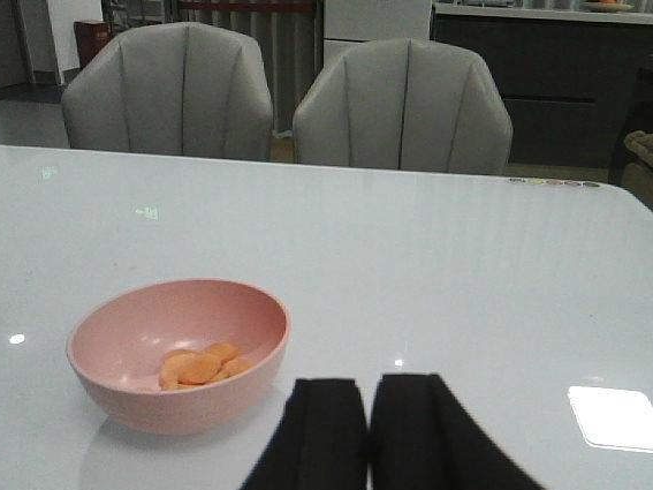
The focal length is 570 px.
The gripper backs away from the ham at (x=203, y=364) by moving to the right.
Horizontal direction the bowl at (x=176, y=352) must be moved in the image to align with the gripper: right.
